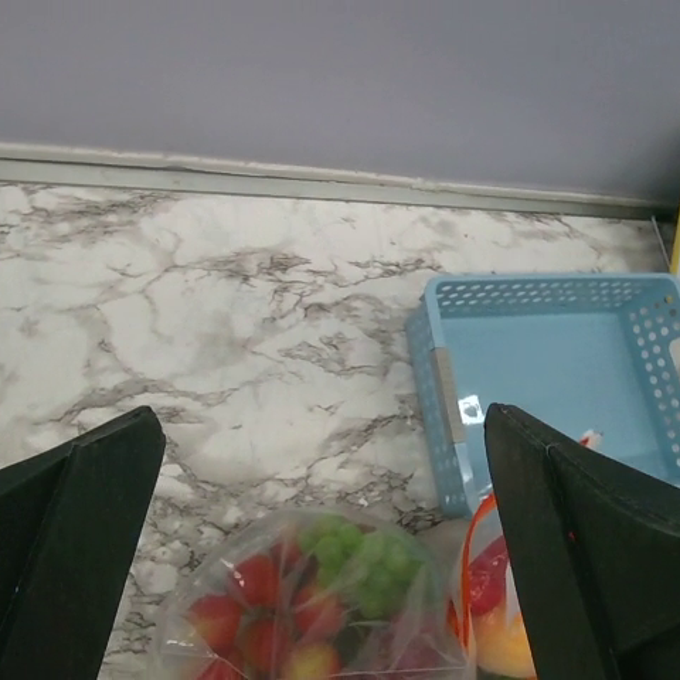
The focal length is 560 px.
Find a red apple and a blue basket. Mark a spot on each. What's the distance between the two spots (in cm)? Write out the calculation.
Red apple: pixel (213, 615), depth: about 35.4 cm
Blue basket: pixel (573, 347), depth: about 60.1 cm
Gap across the image: about 37.2 cm
Depth gap = 60.1 - 35.4 = 24.7 cm
Total distance = sqrt(gap across the image^2 + depth gap^2) = sqrt(37.2^2 + 24.7^2) = 44.7 cm
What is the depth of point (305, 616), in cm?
34.6
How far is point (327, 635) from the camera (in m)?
0.33
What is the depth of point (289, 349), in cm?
51.0
